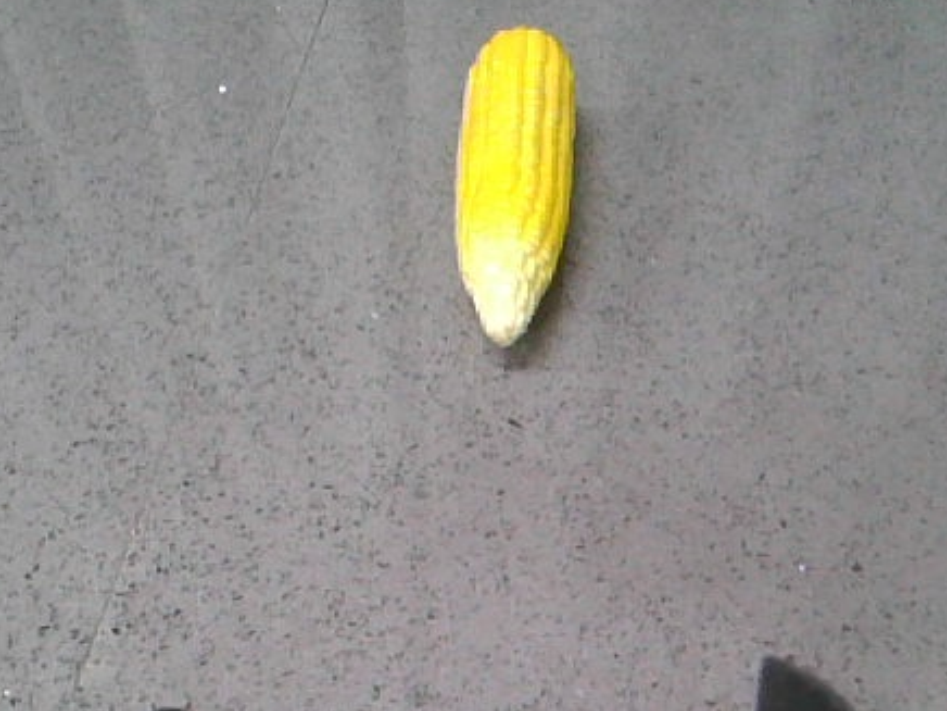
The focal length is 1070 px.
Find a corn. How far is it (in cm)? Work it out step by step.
Location: (515, 109)
Opposite edges: (456, 184), (569, 189)
Apparent size = sqrt((569 - 456)^2 + (189 - 184)^2) = 113 px
Actual size ≈ 4.5 cm
Depth = focal length * actual size / apparent size = 1070 * 4.5 / 113 = 42.6 cm
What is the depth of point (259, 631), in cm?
33.0
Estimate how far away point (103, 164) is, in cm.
49.8
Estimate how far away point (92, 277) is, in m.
0.44
